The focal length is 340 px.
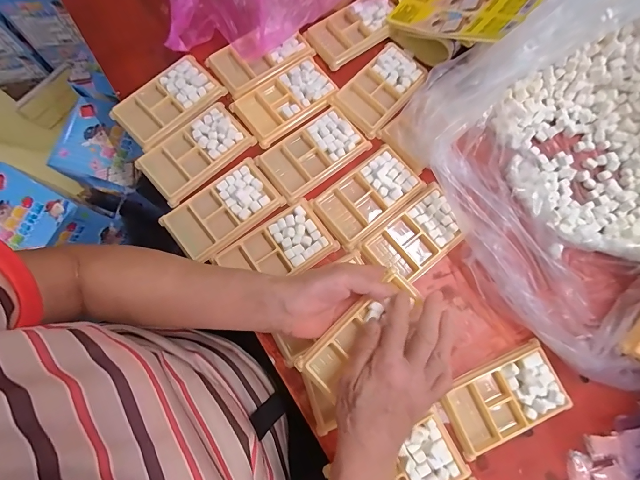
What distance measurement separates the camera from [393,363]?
29.0cm

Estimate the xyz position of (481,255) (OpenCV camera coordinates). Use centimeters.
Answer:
(20.0, 1.9, 42.0)

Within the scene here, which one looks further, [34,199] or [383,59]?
[34,199]

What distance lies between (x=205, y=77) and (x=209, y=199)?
0.177 metres

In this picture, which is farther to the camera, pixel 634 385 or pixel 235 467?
pixel 634 385

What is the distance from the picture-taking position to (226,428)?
0.295 metres

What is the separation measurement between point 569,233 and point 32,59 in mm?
1196

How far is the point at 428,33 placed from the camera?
1.484ft

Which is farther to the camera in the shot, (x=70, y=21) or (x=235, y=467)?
(x=70, y=21)

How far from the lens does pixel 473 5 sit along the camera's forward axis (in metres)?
0.441

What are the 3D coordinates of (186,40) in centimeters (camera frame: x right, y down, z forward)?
(-19.1, -28.5, 48.5)

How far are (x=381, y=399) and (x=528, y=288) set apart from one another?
0.747 feet

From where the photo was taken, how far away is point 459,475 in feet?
1.172

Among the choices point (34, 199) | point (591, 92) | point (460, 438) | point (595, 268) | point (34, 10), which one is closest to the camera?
point (460, 438)

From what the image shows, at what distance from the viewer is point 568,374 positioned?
1.319 ft

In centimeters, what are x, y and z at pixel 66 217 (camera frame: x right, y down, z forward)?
(-41.8, -3.7, 55.8)

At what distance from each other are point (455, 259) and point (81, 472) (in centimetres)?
39.9

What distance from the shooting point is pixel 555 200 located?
0.441 metres

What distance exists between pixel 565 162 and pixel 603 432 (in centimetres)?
32.5

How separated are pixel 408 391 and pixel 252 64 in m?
0.457

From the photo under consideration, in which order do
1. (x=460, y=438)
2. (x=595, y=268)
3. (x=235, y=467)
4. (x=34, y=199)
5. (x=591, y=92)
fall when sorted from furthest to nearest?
(x=34, y=199) > (x=591, y=92) > (x=595, y=268) > (x=460, y=438) > (x=235, y=467)

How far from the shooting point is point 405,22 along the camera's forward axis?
0.472 m

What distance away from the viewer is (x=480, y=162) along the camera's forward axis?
446 mm
